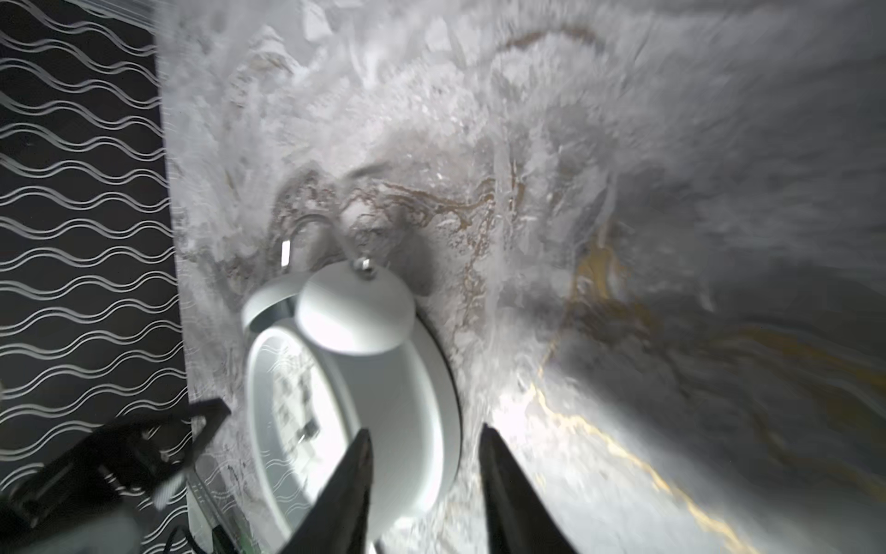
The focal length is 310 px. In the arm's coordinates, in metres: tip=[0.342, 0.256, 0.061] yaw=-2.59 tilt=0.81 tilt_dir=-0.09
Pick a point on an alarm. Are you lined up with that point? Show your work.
Alarm: at (364, 384)
Going straight down, the gripper lands at: (502, 398)
Error right in the picture ≈ -0.040 m
Error up in the picture ≈ 0.008 m
Picture right, in the arm's axes = (cos(yaw), sin(yaw)) = (cos(-2.59), sin(-2.59)) = (-0.852, -0.524)
Picture up, in the arm's axes = (-sin(yaw), cos(yaw)) = (0.524, -0.852)
Move = error right × picture right + error up × picture up = -0.040 × (-0.852, -0.524) + 0.008 × (0.524, -0.852) = (0.038, 0.014) m
Goal = tip + move = (0.342, 0.256) + (0.038, 0.014) = (0.380, 0.270) m
Distance to move = √(0.038² + 0.014²) = 0.040 m
Lined up (within 0.02 m)? 0.040 ≥ 0.02, so no
